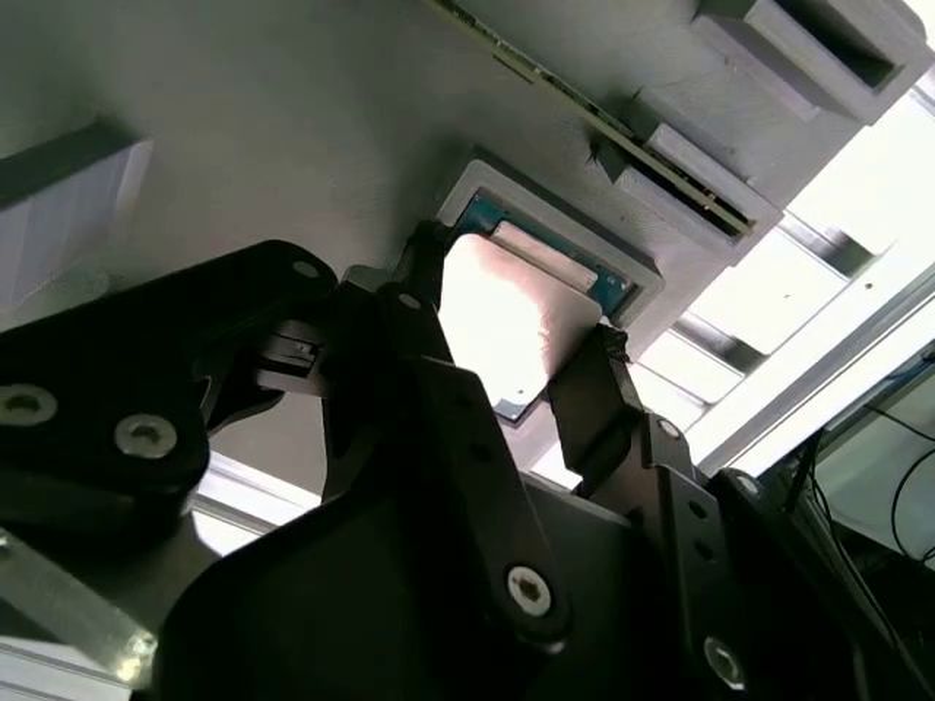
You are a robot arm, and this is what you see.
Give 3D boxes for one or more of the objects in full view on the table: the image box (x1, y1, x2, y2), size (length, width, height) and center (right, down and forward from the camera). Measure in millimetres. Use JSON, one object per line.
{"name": "gray plastic block", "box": [625, 101, 782, 234], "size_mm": [35, 6, 26], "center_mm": [51, -43, 129]}
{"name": "gray plastic slot holder", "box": [598, 102, 782, 263], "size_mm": [37, 15, 28], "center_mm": [48, -39, 130]}

